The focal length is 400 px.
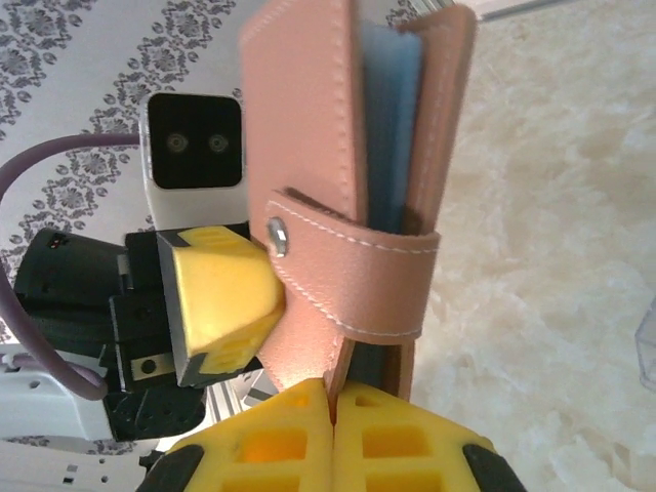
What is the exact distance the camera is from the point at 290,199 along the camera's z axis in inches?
3.47

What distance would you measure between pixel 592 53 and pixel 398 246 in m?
0.507

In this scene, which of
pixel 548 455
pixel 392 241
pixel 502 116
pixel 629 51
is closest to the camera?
pixel 392 241

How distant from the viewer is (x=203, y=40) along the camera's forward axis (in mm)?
580

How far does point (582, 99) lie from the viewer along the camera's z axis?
1.364 feet

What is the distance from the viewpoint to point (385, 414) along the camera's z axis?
0.073 m

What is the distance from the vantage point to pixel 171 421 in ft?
0.893

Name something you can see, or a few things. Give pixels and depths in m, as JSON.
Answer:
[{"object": "card holder", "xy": [338, 133], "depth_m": 0.072}, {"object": "snap", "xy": [277, 233], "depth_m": 0.093}]

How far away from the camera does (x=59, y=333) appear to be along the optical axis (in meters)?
0.222

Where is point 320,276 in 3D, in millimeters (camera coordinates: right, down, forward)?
(-2, 5, 81)

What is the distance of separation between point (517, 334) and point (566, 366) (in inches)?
1.89

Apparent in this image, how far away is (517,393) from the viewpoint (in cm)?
32.0

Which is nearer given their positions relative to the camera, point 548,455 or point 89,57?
point 548,455

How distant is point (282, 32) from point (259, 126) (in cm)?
2.5

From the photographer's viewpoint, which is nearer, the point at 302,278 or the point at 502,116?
the point at 302,278

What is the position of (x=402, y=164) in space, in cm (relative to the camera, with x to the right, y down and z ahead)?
(1.4, -1.6, 7.7)

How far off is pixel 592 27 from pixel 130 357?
1.860ft

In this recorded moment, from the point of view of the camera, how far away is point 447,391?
366 mm
